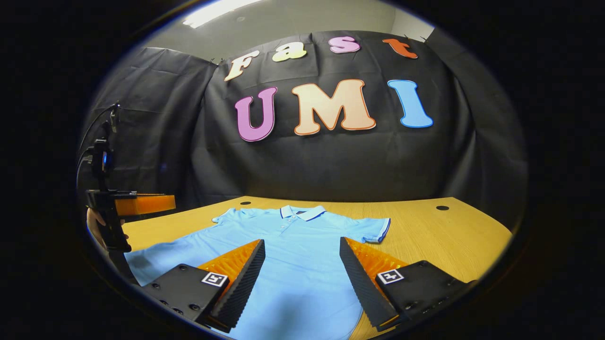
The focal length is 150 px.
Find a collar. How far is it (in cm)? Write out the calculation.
Location: (312, 213)
Endpoints: (280, 212), (322, 213)
Apparent span = √((322 - 280)² + (213 - 212)²) = 42 px
Actual span ≈ 13.8 cm
Distance from the camera = focal length · actual span / apparent span = 150 · 13.8 / 42 = 49.3 cm
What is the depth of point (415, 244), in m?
0.222
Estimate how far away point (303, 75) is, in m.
0.653
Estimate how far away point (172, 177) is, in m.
0.667
